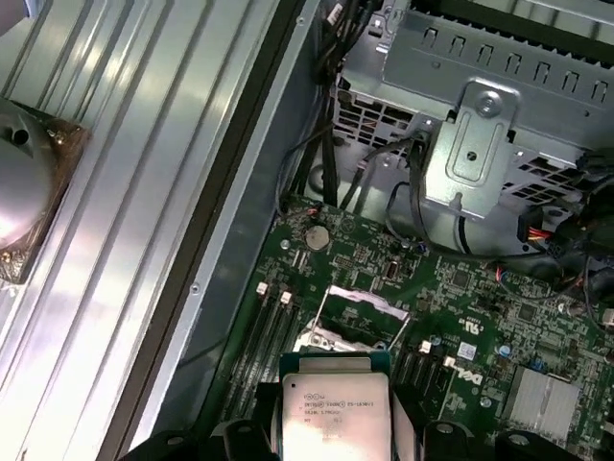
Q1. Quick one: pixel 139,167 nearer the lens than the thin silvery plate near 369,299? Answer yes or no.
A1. no

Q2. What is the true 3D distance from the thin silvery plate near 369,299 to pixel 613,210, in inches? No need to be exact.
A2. Around 7 in, point to point.

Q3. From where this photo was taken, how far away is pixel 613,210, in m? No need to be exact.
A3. About 0.23 m from the camera.

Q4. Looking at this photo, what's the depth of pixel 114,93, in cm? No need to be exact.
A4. Pixel 114,93 sits about 37 cm away.

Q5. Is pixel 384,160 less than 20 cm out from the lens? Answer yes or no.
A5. no

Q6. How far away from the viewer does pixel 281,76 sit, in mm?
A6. Estimated at 181 mm.

